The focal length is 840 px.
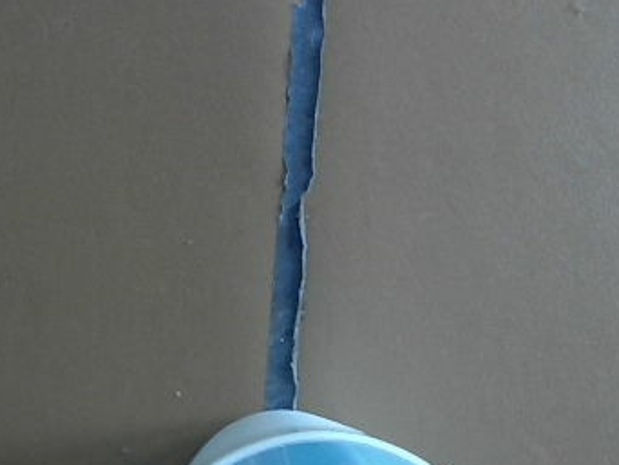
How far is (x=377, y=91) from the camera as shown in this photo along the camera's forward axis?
248mm

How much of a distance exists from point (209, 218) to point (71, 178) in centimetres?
4.1

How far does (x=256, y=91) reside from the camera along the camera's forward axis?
24.4 centimetres

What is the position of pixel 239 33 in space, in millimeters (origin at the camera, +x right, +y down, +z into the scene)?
(-20, -57, 244)

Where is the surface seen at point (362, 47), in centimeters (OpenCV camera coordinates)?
(1.5, -5.4, 24.8)

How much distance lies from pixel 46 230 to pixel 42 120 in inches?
1.24

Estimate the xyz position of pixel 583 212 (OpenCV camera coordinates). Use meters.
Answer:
(0.081, -0.006, 0.255)

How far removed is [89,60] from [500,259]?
133 mm

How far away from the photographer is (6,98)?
235 millimetres

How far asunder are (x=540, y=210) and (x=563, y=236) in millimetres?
10

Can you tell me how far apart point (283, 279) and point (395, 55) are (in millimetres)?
73

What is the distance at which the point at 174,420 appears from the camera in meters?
0.24

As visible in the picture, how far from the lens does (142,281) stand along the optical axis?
238mm

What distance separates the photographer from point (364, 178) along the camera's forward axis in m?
0.25

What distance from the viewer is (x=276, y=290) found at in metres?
0.24

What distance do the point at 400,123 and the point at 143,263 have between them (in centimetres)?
8.5

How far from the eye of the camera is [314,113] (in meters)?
0.25

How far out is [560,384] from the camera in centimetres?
25.2
